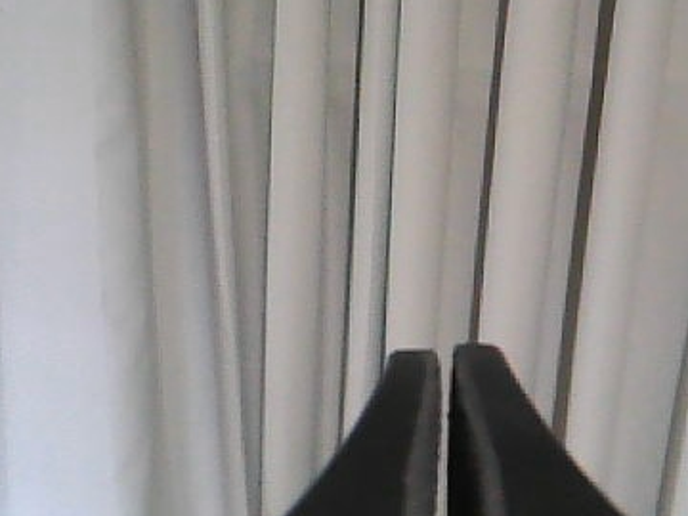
1. Camera-wise, the point at (343, 494) or the point at (501, 203), which is closer?
a: the point at (343, 494) b: the point at (501, 203)
a
2. How far back from the lens is the point at (323, 171)?
a: 40.3 inches b: 72.8 inches c: 22.3 inches
a
3. does the camera sit more than 100 inches from the point at (553, 408)
a: No b: Yes
a
